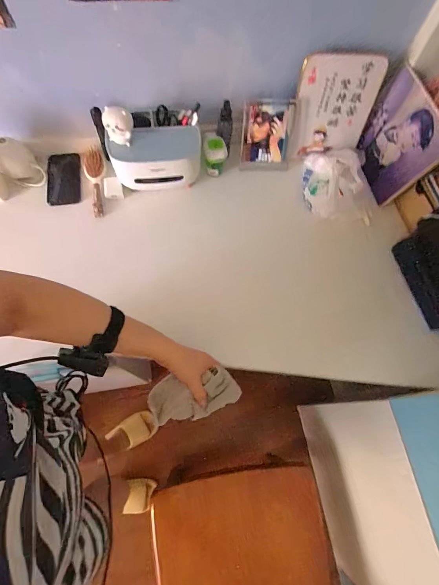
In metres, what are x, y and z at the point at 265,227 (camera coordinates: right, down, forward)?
(0.127, -0.178, 0.858)

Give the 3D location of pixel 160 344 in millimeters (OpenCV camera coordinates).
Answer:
(-92, 81, 491)

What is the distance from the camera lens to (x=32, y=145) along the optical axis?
30.36 inches

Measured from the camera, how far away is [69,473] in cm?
48.5

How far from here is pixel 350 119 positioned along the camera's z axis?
75.8 cm

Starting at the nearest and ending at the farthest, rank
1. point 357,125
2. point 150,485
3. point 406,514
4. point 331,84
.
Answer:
point 331,84 < point 357,125 < point 406,514 < point 150,485

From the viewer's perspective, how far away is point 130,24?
2.013ft

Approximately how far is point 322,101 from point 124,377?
40.73 inches

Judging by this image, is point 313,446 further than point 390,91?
Yes

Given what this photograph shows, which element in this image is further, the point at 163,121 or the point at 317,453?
the point at 317,453

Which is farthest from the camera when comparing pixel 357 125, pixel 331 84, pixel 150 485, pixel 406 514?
pixel 150 485

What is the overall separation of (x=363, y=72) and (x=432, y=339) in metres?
0.604

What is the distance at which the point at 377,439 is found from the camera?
3.642 ft

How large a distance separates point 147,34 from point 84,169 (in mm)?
320

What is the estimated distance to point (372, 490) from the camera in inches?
41.53

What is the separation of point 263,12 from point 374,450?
1328 millimetres

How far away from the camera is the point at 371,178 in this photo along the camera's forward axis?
784 mm

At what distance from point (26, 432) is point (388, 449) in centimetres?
115.3

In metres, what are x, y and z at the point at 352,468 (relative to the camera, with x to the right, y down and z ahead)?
(0.487, 0.646, 1.142)

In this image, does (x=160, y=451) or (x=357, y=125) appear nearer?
(x=357, y=125)

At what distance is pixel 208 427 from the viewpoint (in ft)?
4.109

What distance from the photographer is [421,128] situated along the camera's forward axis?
700 mm

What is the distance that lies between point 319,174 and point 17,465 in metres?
0.774
